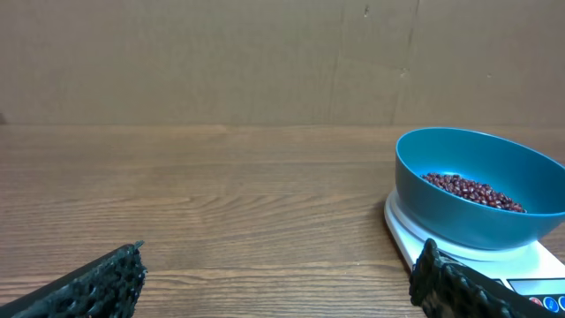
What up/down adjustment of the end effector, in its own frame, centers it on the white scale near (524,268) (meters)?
down by 0.144
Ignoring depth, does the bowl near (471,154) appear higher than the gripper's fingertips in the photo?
Yes
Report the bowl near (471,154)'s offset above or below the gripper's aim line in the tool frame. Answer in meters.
down by 0.080
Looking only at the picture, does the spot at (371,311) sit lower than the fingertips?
Yes
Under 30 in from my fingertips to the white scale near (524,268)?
Yes
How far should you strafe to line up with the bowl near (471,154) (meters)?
right by 0.239
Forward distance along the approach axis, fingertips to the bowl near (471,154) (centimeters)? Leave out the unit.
25.7
